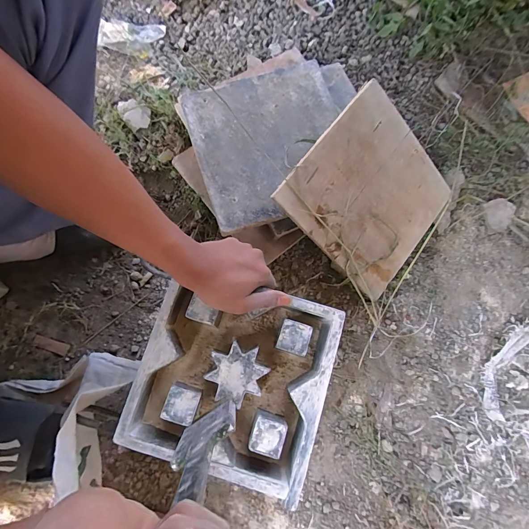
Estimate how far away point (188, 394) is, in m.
0.384
